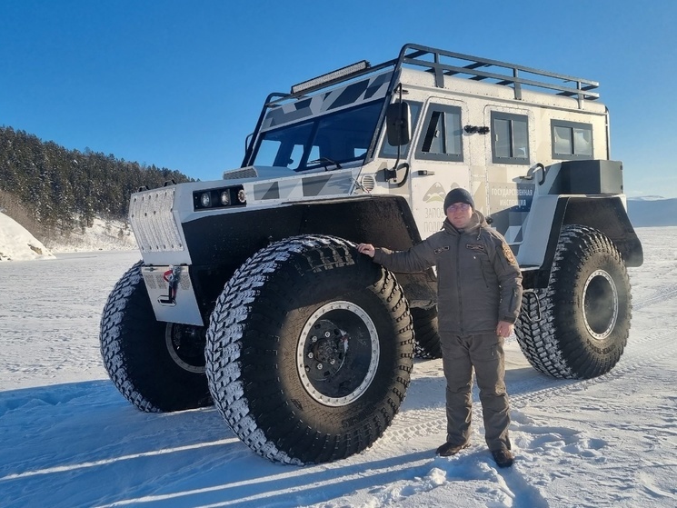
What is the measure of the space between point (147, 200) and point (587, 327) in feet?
13.5

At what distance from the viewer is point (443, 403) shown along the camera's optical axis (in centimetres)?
461

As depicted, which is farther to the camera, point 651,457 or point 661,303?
point 661,303

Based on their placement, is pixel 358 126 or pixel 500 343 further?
pixel 358 126

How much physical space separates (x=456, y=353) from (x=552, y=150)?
3.05 meters

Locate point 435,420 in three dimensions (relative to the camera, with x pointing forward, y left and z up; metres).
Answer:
(4.16, -0.72, -1.23)

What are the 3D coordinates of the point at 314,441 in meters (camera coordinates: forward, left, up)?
(3.33, 0.14, -1.11)

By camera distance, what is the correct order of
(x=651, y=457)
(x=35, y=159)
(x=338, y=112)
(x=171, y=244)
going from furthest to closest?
(x=35, y=159)
(x=338, y=112)
(x=171, y=244)
(x=651, y=457)

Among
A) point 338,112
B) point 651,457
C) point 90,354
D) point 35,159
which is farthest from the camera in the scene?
point 35,159

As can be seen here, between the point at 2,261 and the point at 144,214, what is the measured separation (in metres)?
32.9

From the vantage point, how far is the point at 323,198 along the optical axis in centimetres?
378

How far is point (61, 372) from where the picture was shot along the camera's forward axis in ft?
20.2

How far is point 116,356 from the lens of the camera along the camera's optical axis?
4.36 meters

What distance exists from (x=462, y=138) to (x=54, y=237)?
60665mm

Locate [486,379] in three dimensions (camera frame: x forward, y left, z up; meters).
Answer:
(3.45, -0.91, -0.77)

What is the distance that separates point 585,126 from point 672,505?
4.50m

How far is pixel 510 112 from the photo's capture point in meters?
5.30

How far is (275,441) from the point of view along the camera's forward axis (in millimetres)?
3218

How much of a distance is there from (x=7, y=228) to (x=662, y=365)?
3935 centimetres

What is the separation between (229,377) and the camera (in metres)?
3.19

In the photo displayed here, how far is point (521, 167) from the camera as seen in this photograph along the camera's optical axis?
5314mm

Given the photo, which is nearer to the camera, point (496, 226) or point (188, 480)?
point (188, 480)

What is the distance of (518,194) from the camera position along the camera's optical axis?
5.26 meters
